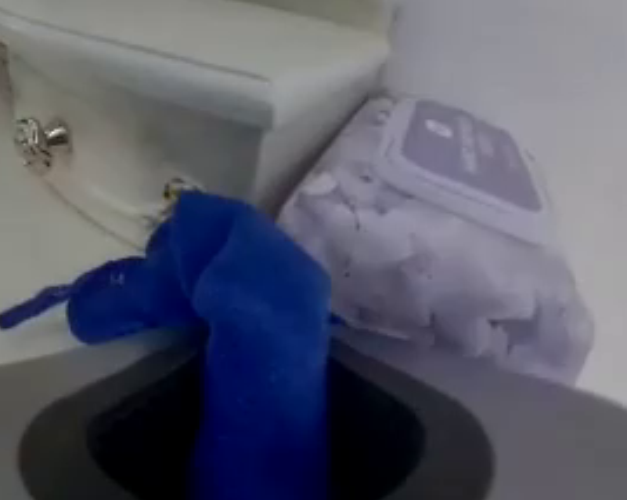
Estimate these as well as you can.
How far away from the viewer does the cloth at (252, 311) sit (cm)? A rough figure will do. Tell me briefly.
About 9 centimeters from the camera.

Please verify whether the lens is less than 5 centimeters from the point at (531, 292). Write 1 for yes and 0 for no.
0

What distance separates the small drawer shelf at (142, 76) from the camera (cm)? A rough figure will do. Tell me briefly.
8 centimeters.

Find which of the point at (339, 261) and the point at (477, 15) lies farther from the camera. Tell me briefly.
The point at (477, 15) is further away.

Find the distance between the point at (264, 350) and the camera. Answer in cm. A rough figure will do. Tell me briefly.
Close to 9 centimeters.

